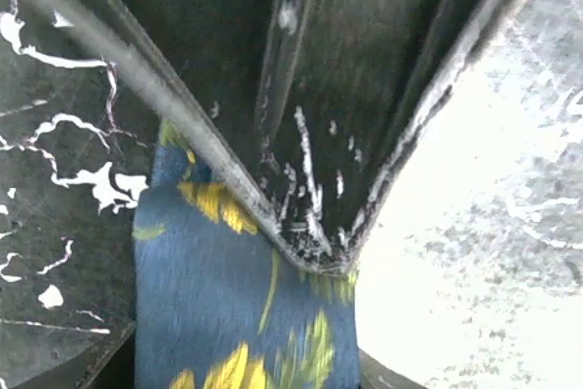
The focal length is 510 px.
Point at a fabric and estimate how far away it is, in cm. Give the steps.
Location: (248, 371)
Edge pixels: (137, 301), (352, 305)
Apparent size = sqrt((352 - 137)**2 + (305 - 301)**2) = 215 px
Real size ~ 4.4 cm
Distance = focal length * real size / apparent size = 510 * 4.4 / 215 = 10.4 cm
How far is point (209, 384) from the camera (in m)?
0.100
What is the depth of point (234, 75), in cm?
7.8
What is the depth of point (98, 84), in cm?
13.3
